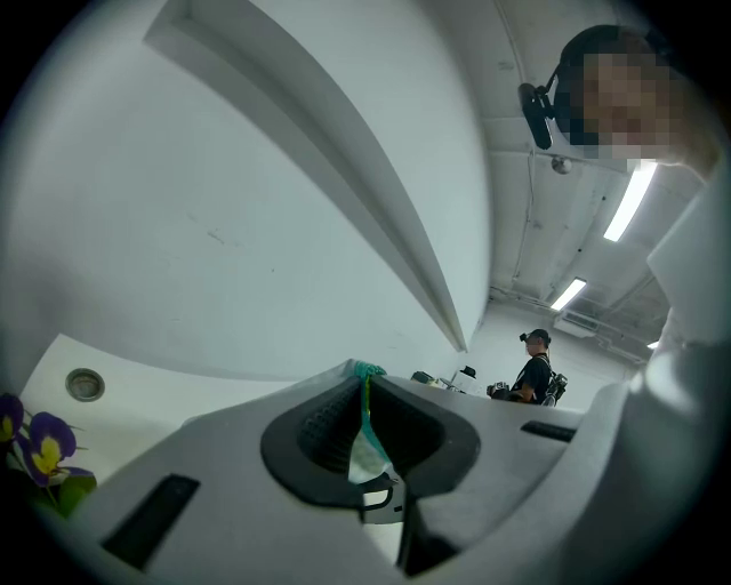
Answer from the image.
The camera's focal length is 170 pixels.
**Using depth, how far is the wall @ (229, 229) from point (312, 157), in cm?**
31.5

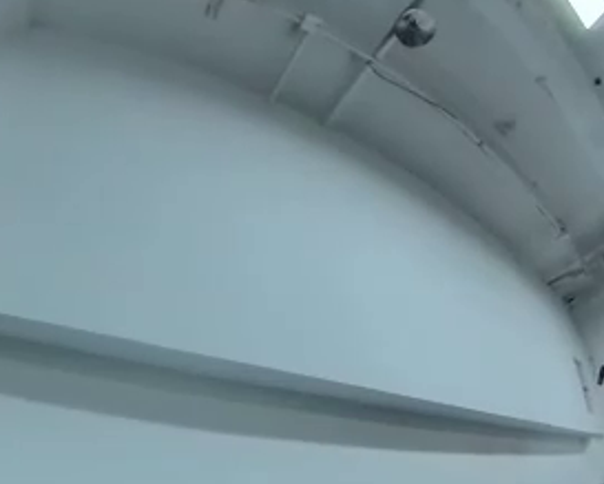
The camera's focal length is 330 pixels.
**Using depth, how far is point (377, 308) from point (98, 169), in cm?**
106.2

